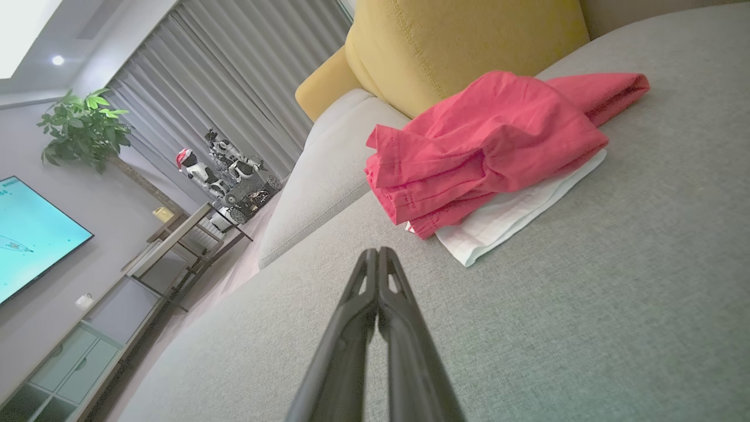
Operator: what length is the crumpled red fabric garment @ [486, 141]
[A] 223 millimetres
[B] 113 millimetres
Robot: A
